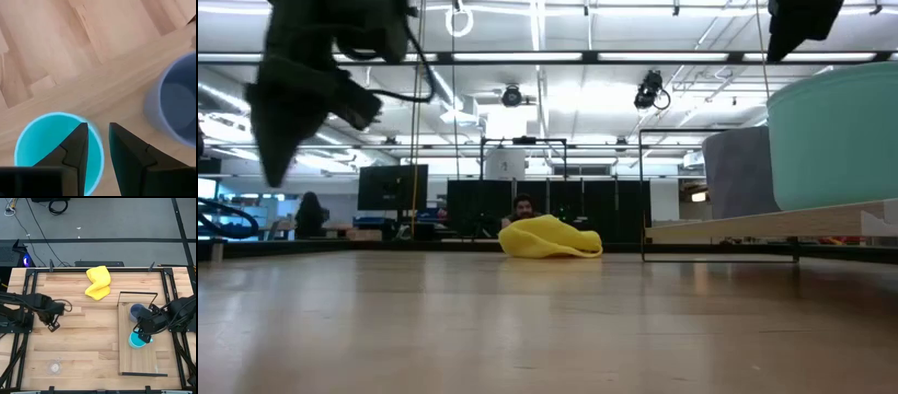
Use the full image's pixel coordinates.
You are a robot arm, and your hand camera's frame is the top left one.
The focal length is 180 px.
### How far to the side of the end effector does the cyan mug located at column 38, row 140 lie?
Left by 6.3 cm.

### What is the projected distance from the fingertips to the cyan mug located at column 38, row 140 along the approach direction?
7.3 cm.

